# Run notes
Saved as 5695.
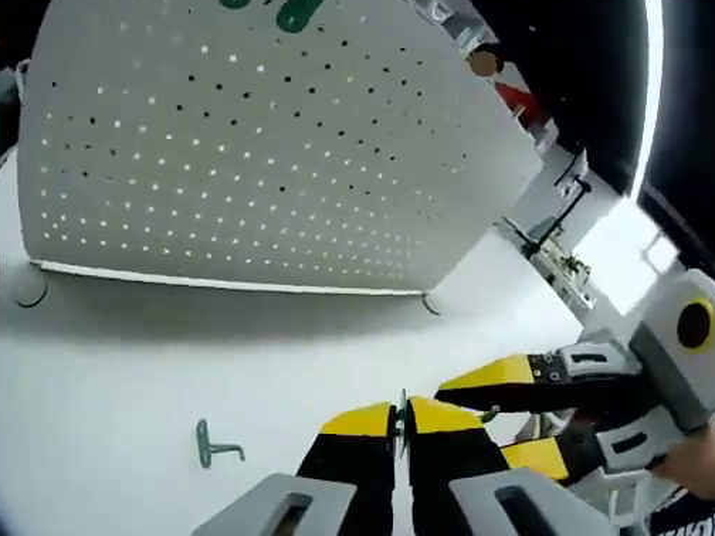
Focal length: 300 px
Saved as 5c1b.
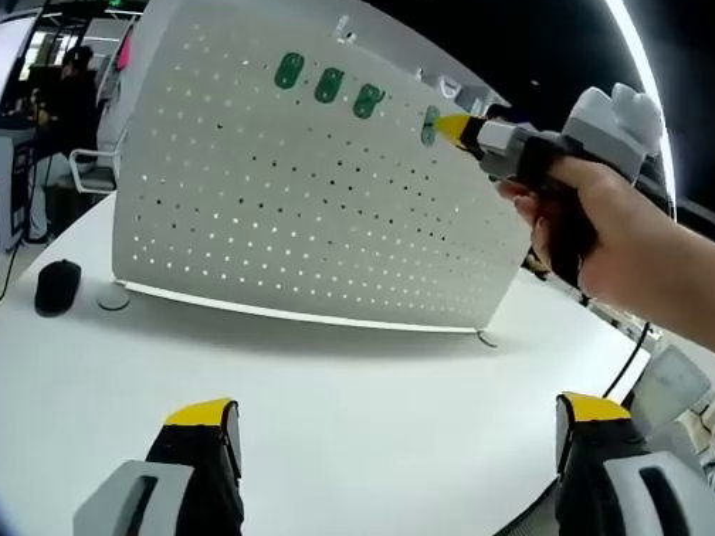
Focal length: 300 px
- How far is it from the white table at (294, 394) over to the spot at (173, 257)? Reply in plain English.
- 22.5 centimeters or so.
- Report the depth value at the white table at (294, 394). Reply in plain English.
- Roughly 30.2 centimeters from the viewpoint.
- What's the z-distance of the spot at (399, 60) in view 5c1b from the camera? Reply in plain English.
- That's 250.5 centimeters.
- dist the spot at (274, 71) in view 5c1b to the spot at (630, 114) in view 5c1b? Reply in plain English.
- About 34.1 centimeters, straight-line.
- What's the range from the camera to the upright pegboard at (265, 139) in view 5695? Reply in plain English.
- Around 24.6 centimeters.
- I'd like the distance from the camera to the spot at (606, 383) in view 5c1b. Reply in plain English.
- About 56.1 centimeters.
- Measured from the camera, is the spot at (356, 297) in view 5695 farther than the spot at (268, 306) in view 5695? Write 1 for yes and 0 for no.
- 1
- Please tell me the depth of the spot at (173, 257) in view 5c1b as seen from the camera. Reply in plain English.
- I'd estimate 33.4 centimeters.
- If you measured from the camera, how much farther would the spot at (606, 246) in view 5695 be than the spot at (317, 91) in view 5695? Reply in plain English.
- 338.8 centimeters more distance.
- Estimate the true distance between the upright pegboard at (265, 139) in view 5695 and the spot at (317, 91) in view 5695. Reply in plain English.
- Somewhere around 6.3 centimeters.
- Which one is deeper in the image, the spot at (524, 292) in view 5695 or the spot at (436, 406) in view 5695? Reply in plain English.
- The spot at (524, 292) in view 5695, it's more distant.
